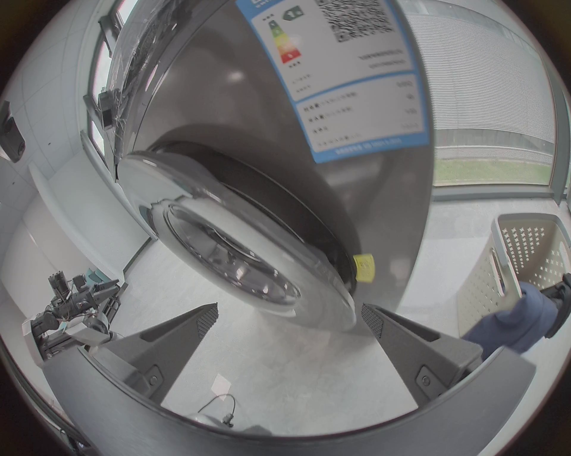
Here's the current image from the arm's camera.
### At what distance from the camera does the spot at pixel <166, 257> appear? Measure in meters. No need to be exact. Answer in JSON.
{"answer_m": 1.77}

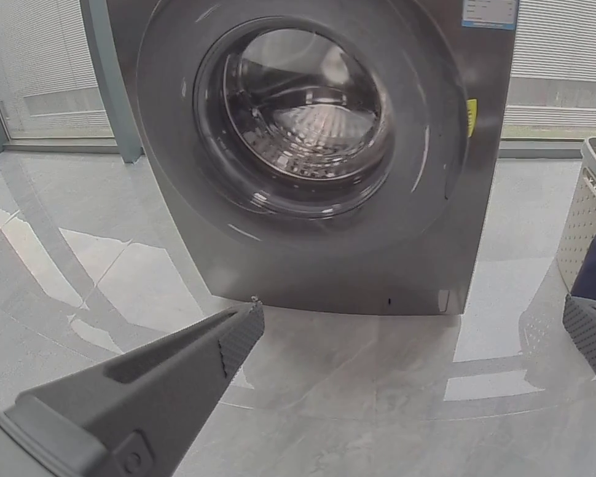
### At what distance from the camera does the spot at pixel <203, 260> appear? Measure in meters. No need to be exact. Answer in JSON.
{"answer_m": 0.74}

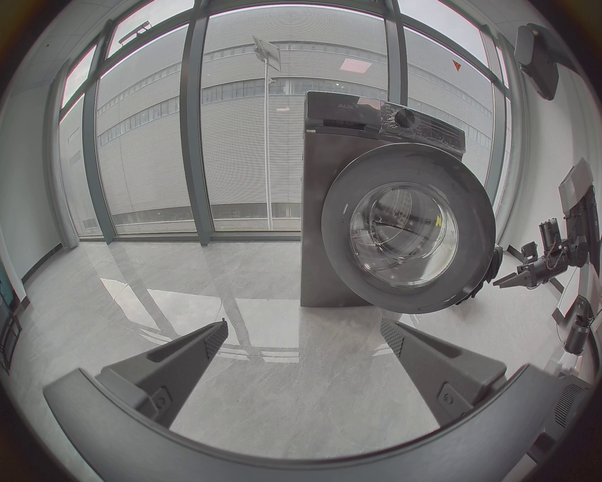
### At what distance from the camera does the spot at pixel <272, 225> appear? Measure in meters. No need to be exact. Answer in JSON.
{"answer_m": 1.36}

